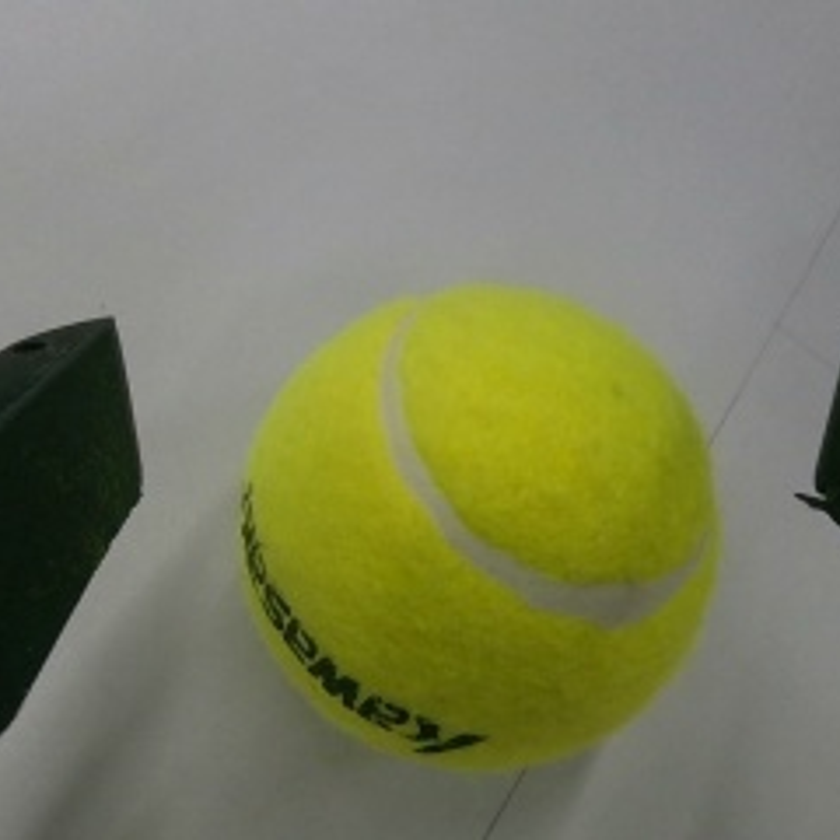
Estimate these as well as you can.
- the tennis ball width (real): 5.8 cm
